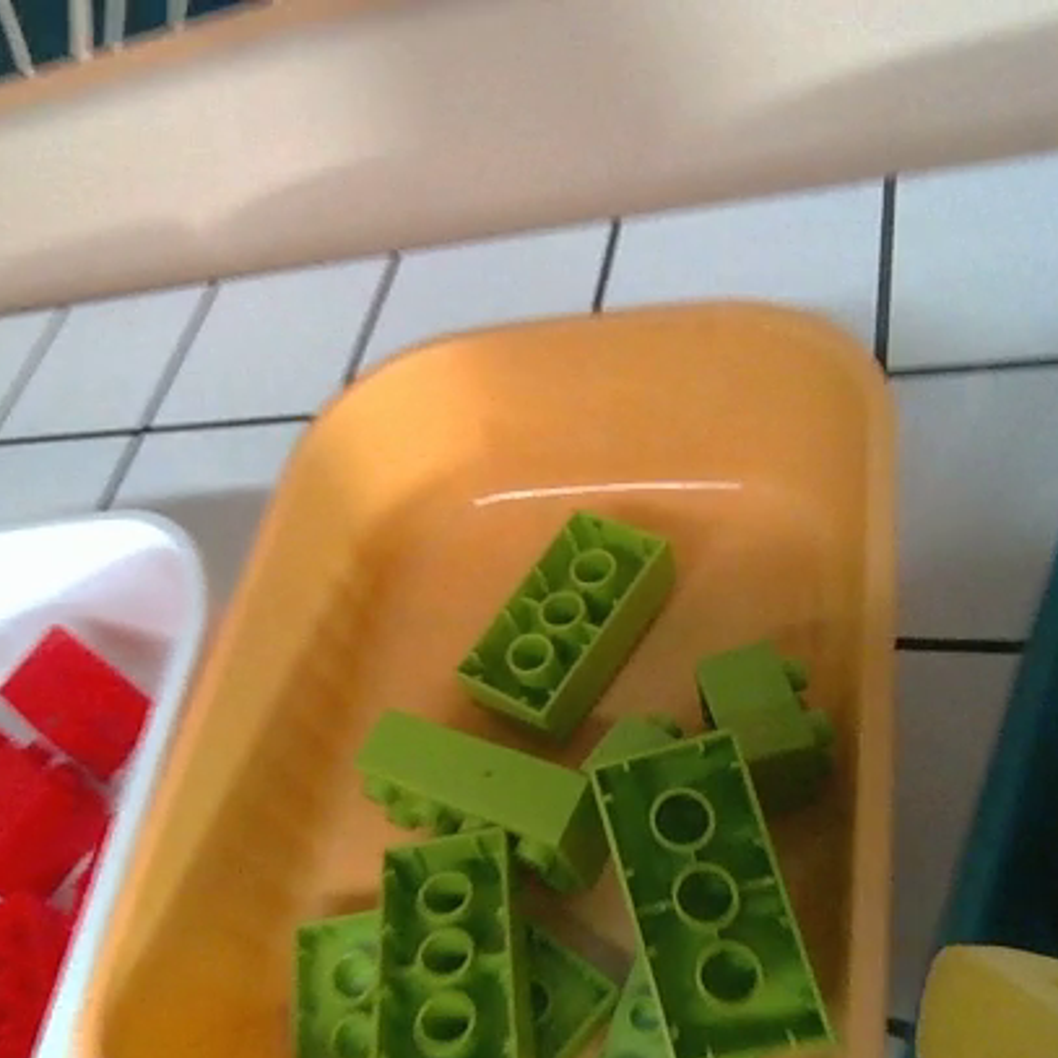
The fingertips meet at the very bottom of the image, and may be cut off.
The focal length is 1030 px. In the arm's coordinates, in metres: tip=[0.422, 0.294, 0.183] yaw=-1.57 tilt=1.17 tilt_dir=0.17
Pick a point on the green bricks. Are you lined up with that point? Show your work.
Green bricks: at (666, 898)
Where the gripper would land, going straight down: below the picture
Error right in the picture ≈ 0.012 m
Error up in the picture ≈ 0.059 m
Picture right, in the arm's axes = (cos(yaw), sin(yaw)) = (cos(-1.57), sin(-1.57)) = (0.001, -1.000)
Picture up, in the arm's axes = (-sin(yaw), cos(yaw)) = (1.000, 0.001)
Move = error right × picture right + error up × picture up = 0.012 × (0.001, -1.000) + 0.059 × (1.000, 0.001) = (0.059, -0.012) m
Target = tip + move = (0.422, 0.294) + (0.059, -0.012) = (0.481, 0.282) m
Distance to move = √(0.059² + (-0.012)²) = 0.060 m
Lined up (within 0.02 m)? 0.060 ≥ 0.02, so no
